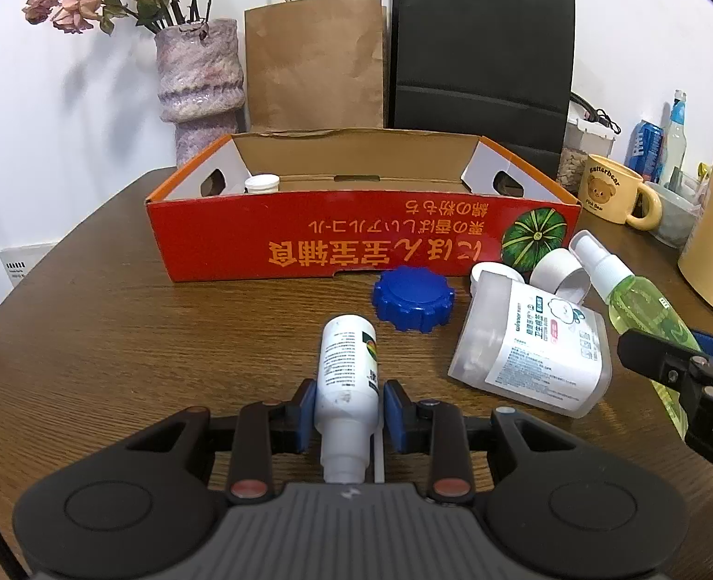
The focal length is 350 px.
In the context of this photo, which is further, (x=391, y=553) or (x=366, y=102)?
(x=366, y=102)

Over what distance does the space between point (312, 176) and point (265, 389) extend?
32.9 centimetres

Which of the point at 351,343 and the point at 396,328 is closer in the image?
the point at 351,343

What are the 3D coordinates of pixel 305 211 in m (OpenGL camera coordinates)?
(-0.034, 0.052, -0.222)

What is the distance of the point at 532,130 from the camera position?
0.415 meters

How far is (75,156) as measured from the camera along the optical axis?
0.536 meters

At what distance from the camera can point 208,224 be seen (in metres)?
0.223

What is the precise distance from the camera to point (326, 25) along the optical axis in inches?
15.22

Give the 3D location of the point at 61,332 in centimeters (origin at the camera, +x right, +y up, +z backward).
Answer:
(-23.7, -3.2, -20.2)

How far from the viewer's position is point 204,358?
0.636ft

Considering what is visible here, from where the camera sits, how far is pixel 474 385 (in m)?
0.170

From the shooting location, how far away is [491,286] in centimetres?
18.1

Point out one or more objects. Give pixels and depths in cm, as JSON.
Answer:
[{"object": "box", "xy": [354, 243], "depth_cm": 24.1}, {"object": "white bottle", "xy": [348, 373], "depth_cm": 14.6}]

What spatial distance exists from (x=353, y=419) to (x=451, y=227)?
0.158 meters

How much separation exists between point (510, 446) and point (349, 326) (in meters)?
0.108

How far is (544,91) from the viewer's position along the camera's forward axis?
37.8 cm

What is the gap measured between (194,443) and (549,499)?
8.0 centimetres

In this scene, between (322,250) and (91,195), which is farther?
(91,195)
